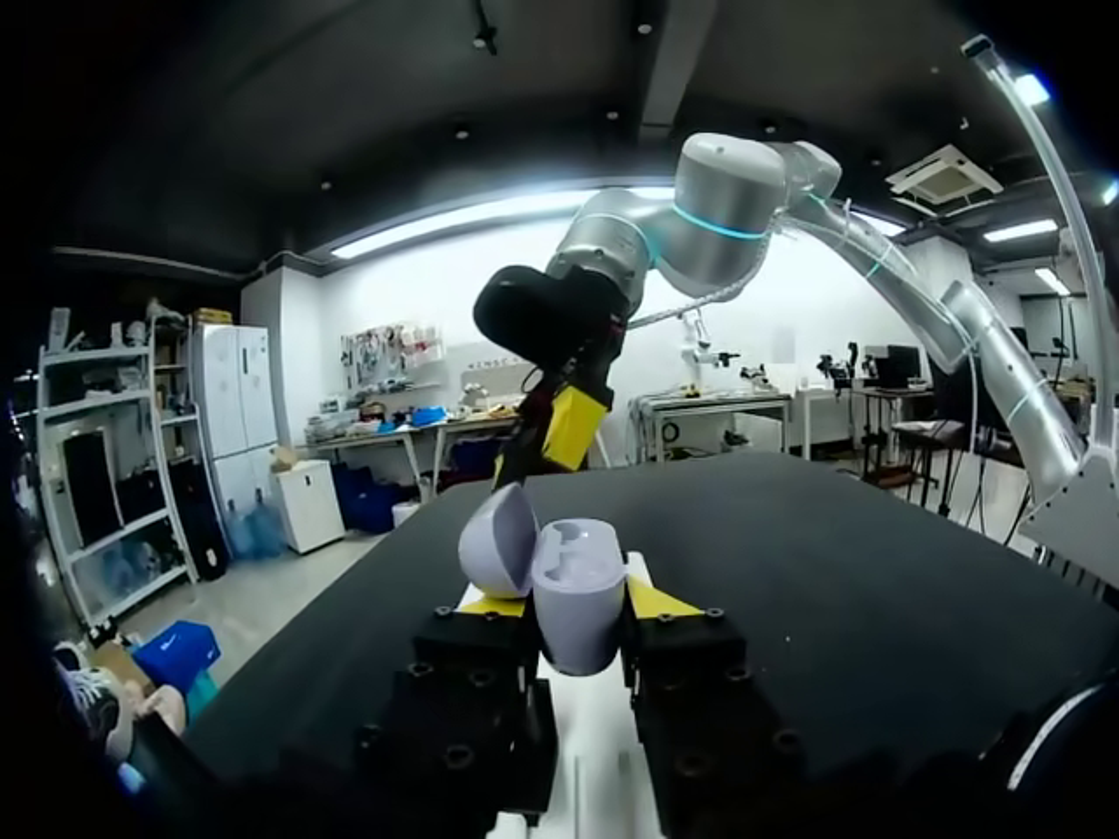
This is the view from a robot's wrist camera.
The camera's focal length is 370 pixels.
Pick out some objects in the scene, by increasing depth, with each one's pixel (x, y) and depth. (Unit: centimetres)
cardboard box: [285, 458]; 203.9 cm
white cabinet: [305, 497]; 205.3 cm
white workbench: [656, 411]; 234.9 cm
white workbench: [805, 397]; 253.9 cm
white workbench: [404, 437]; 263.0 cm
white workbench: [444, 429]; 267.4 cm

